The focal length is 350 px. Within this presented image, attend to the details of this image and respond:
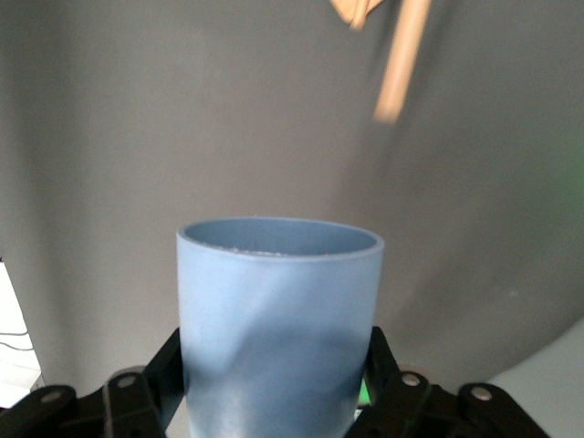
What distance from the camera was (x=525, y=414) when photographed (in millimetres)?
92

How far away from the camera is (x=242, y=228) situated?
17.3 centimetres

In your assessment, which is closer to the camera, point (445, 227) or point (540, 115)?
point (540, 115)

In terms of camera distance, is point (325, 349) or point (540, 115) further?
point (540, 115)

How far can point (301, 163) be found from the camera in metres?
0.548

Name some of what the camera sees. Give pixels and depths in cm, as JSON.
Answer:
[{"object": "cup", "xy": [278, 319], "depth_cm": 10.0}]

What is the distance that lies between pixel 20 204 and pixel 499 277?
91.0 centimetres

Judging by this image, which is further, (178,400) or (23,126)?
(23,126)

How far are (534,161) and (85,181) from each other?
719mm

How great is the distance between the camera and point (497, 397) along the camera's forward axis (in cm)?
9.7

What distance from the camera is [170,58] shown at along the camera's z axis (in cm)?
46.6

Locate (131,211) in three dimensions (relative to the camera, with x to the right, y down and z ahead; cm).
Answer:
(-29.7, -1.7, 64.3)

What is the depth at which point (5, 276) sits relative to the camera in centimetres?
79.8

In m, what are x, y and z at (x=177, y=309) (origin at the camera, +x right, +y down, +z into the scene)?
(-0.272, 0.208, 0.820)

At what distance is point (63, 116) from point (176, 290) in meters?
0.408

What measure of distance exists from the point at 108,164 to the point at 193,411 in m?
0.559

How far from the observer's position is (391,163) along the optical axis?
0.533m

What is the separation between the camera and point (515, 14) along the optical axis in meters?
0.400
